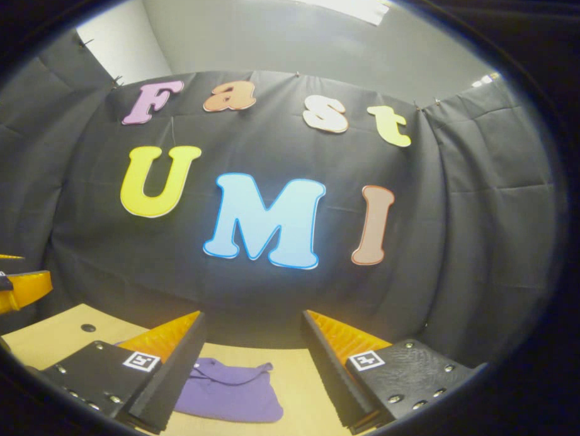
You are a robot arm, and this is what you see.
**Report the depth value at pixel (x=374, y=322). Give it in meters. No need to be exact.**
0.63 metres

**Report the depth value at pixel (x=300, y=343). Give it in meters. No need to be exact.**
0.57 metres

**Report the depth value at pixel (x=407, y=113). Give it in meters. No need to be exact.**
0.79 metres

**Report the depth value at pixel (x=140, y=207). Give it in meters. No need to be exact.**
0.54 metres

